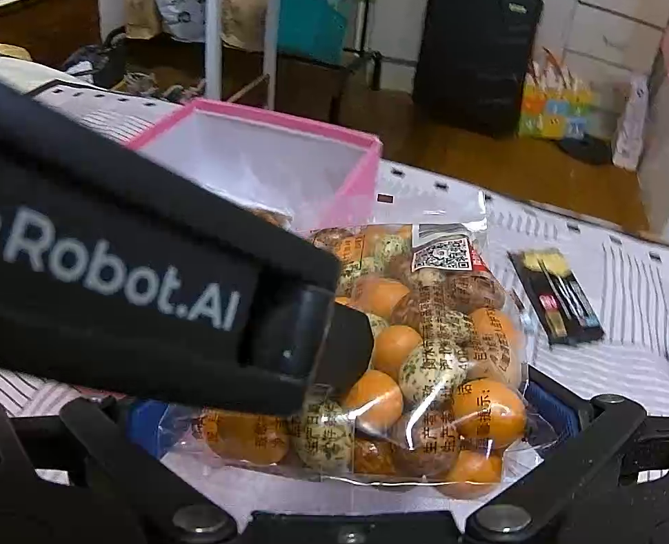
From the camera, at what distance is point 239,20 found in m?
1.501

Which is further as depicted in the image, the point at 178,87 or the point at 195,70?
the point at 195,70

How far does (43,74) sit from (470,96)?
125.7 cm

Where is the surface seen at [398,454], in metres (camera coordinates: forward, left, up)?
(0.105, -0.013, -0.039)

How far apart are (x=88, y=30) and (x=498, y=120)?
131.2 centimetres

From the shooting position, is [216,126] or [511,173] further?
[511,173]

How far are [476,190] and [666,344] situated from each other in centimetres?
28.7

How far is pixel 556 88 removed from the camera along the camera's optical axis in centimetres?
156.4

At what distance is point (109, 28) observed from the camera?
172.6cm

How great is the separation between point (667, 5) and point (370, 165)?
162.7cm

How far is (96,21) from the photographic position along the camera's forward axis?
4.061 ft

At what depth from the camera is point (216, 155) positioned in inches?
20.36

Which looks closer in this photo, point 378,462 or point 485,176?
point 378,462

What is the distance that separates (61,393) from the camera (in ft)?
1.134

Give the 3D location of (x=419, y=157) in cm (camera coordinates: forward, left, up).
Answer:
(151.1, -25.6, 34.5)

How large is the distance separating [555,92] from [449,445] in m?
1.763

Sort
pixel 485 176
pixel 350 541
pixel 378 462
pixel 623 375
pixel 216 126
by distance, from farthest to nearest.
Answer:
pixel 485 176
pixel 216 126
pixel 623 375
pixel 378 462
pixel 350 541

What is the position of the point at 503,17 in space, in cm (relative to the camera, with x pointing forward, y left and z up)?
(134.6, -50.1, 75.7)

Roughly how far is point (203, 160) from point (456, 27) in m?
1.191

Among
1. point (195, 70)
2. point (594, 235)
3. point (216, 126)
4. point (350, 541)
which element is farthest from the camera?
point (195, 70)

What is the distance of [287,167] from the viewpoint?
0.493 meters

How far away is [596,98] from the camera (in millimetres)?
1606

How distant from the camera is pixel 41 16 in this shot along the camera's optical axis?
1055mm
